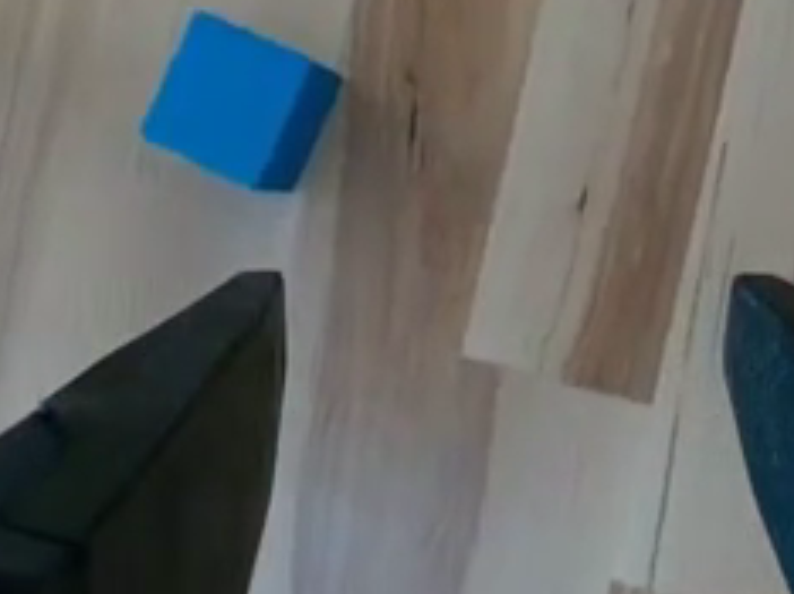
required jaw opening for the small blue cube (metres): 0.037
